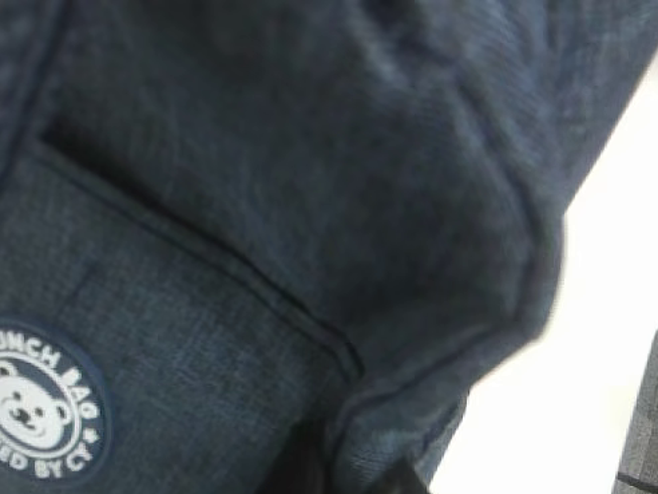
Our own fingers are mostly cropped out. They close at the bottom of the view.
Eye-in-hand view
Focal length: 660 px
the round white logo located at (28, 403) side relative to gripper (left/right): Left.
